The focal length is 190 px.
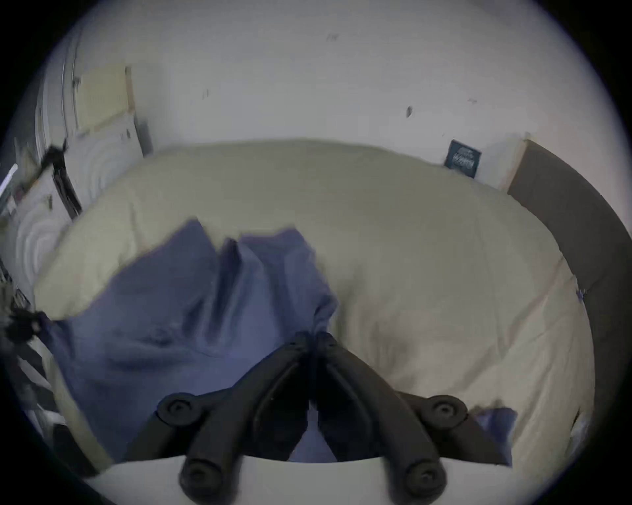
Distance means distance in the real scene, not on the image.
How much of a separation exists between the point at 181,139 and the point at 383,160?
1.175 metres

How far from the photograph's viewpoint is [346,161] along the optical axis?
50.6 centimetres

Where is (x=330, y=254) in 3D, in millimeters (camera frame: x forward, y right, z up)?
(249, 19, -2)

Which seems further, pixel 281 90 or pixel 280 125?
pixel 280 125

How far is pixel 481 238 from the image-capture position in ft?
0.933

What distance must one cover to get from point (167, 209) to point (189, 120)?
894 mm

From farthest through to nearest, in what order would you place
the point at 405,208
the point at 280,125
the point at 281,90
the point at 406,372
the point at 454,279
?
the point at 280,125, the point at 281,90, the point at 405,208, the point at 454,279, the point at 406,372

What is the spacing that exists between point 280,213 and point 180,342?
0.240 meters

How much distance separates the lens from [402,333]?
176 mm

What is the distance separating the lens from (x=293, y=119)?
0.691m

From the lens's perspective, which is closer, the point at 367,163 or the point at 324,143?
the point at 367,163

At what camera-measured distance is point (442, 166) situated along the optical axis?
63.3 centimetres

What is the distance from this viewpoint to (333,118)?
661 millimetres

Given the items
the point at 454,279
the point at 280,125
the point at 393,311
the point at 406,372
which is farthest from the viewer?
the point at 280,125

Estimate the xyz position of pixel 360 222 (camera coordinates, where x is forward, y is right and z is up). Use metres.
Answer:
(0.298, 0.072, 0.050)

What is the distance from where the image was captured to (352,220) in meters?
0.300

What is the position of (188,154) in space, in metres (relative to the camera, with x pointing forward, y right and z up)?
(0.629, -0.566, 0.439)

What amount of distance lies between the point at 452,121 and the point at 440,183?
0.403 metres

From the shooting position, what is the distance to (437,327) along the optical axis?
6.95 inches

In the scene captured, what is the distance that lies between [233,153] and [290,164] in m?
0.282

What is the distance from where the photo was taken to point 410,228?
29.4 centimetres

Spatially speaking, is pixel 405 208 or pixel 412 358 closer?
pixel 412 358

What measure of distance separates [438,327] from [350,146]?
2.300 ft
